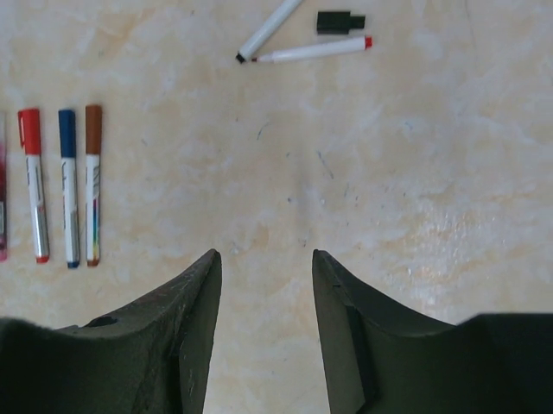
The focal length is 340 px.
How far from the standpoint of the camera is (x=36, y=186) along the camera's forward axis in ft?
0.986

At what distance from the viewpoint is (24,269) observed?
32.5 cm

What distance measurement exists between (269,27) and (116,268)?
24.2cm

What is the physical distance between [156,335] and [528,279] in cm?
27.3

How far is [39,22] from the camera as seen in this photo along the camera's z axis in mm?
290

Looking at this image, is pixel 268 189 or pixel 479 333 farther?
pixel 268 189

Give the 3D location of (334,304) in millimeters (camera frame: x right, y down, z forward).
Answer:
(16, 27, 95)

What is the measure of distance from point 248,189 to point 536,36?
0.225 m

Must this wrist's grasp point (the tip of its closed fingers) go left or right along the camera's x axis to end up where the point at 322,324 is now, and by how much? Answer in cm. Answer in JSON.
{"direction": "right", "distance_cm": 2.0}

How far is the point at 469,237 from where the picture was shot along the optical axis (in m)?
0.246

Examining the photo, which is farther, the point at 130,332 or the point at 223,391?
the point at 223,391

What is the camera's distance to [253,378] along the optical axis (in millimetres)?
293

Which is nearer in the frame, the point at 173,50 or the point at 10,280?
the point at 173,50

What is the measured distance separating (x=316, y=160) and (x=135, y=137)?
155 mm

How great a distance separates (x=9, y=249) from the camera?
1.067 ft

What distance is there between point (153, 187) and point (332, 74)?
0.172m

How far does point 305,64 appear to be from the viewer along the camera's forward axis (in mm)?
253

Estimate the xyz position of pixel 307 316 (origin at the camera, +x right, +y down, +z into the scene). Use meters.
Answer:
(0.025, 0.088, 0.277)

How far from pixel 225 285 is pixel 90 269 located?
0.132 m

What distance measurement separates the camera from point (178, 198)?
0.937ft

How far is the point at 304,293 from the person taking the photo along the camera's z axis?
27.5 centimetres

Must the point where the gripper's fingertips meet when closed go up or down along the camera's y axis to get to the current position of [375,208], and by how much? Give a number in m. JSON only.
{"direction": "up", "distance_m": 0.021}

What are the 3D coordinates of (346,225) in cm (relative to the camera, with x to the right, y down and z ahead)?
(5.4, 1.2, 26.2)

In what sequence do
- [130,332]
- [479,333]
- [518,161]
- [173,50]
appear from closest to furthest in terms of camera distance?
[479,333]
[130,332]
[518,161]
[173,50]

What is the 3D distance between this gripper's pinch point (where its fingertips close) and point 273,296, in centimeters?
14.1

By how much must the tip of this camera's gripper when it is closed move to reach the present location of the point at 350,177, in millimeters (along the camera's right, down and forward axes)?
(60, -45, 108)

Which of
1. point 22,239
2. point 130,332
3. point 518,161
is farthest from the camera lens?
point 22,239
